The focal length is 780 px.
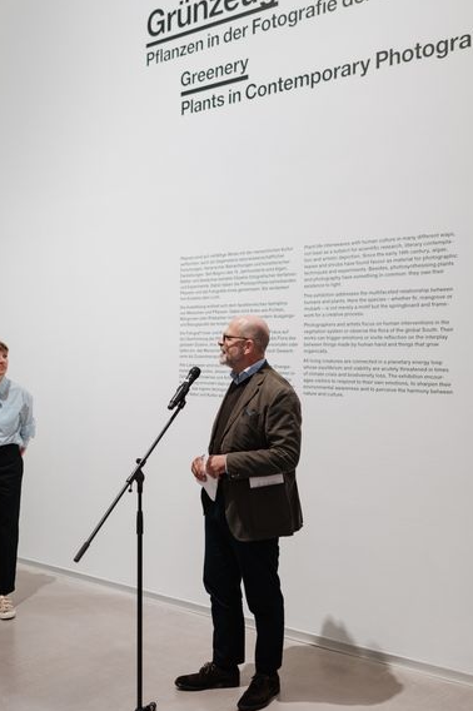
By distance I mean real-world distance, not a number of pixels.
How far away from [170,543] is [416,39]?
301cm

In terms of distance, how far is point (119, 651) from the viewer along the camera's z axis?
3806 mm

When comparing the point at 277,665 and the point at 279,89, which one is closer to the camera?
the point at 277,665

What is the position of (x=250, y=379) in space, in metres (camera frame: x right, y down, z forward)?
(0.06, 0.10, 3.22)

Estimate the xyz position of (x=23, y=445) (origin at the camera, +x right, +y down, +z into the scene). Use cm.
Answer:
(-122, 51, 446)

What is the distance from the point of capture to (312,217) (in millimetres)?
3988

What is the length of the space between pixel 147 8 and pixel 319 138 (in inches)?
64.8

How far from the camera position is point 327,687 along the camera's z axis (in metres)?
3.40

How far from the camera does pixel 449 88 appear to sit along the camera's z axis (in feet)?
11.6

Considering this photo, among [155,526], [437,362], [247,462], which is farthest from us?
[155,526]

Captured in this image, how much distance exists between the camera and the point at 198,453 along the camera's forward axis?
4495mm

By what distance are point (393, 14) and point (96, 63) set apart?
2.15m

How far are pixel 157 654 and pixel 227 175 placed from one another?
8.29 ft

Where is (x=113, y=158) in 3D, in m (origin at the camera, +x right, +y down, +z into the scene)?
(-0.78, -1.25, 4.95)

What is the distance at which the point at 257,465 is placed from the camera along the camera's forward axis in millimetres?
2982

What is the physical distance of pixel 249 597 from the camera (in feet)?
10.5

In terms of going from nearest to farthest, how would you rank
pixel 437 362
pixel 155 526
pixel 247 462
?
pixel 247 462 → pixel 437 362 → pixel 155 526

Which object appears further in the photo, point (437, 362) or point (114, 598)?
point (114, 598)

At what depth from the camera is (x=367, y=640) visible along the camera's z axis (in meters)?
3.76

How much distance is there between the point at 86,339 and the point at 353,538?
2237mm

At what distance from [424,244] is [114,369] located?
219 cm

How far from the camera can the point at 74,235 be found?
5.19m
